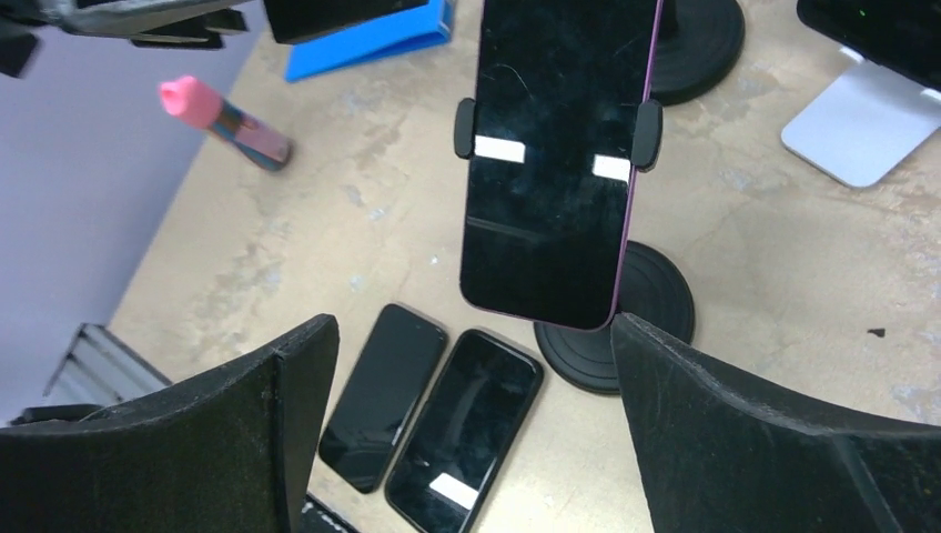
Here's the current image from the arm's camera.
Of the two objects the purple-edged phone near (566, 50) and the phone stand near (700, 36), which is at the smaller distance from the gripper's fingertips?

purple-edged phone

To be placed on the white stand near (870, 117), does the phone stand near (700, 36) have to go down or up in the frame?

down

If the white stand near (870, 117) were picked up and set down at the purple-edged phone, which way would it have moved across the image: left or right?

left

